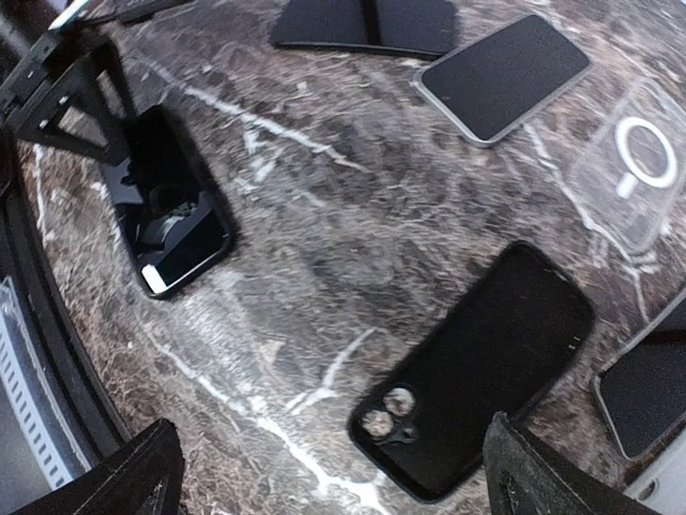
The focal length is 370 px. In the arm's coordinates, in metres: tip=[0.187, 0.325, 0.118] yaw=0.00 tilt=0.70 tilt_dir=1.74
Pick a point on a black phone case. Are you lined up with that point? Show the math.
Black phone case: pixel (372, 401)
Spot straight below the gripper: (361, 396)
Error right in the image ≈ 0.007 m
Error up in the image ≈ -0.004 m
Image right, in the arm's axes = (cos(yaw), sin(yaw)) = (cos(0.00), sin(0.00)) = (1.000, 0.000)
Image up, in the arm's axes = (-sin(yaw), cos(yaw)) = (0.000, 1.000)
Move = error right · image right + error up · image up = 0.007 · (1.000, 0.000) + (-0.004) · (0.000, 1.000) = (0.007, -0.004) m
New position = tip + move = (0.187, 0.325) + (0.007, -0.004) = (0.194, 0.321) m
Length of the move = √(0.007² + (-0.004)²) = 0.008 m
Lined up (within 0.02 m)? 0.008 < 0.02, so yes
